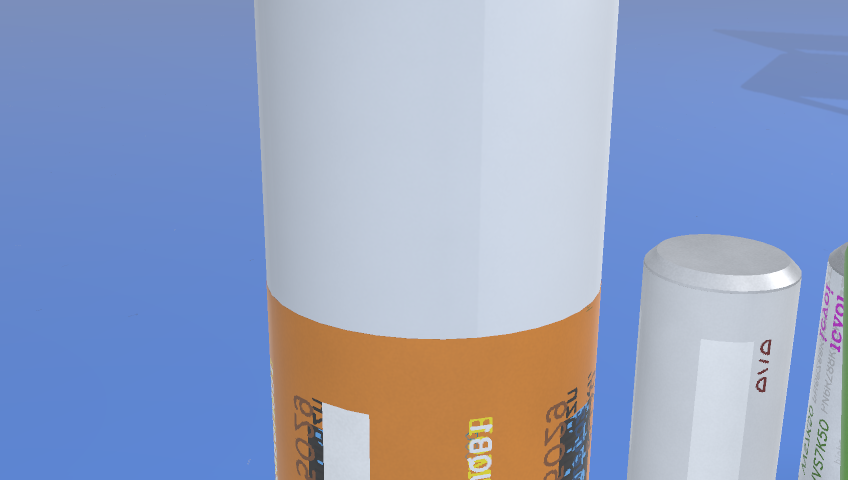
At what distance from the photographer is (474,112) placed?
8.21 inches

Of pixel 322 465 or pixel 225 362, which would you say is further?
pixel 225 362

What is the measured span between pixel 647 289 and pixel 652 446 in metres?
0.057

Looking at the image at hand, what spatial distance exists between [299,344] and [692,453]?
0.169 m

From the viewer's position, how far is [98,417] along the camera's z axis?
0.512m

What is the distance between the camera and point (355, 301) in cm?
22.5

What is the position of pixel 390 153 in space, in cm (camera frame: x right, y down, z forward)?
(-0.7, -1.8, 21.2)

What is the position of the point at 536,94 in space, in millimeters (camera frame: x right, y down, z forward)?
(24, -31, 212)

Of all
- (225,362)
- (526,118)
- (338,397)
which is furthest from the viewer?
(225,362)

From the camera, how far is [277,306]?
9.69 inches

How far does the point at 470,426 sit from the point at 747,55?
1.809 m

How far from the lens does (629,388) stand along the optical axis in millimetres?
547

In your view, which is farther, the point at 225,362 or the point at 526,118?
the point at 225,362

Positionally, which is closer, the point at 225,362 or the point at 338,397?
the point at 338,397

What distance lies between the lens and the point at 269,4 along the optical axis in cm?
22.1

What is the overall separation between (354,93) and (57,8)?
2.813m

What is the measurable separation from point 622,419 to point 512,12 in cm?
34.9

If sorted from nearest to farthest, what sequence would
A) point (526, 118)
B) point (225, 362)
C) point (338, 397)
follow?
point (526, 118)
point (338, 397)
point (225, 362)

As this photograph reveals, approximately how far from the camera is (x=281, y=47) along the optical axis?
22.0 centimetres

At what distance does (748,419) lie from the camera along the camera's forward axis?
0.339 m

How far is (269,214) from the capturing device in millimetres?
242

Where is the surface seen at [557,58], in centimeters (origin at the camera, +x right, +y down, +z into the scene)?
(2.8, -3.9, 21.3)

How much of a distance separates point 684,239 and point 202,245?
496mm
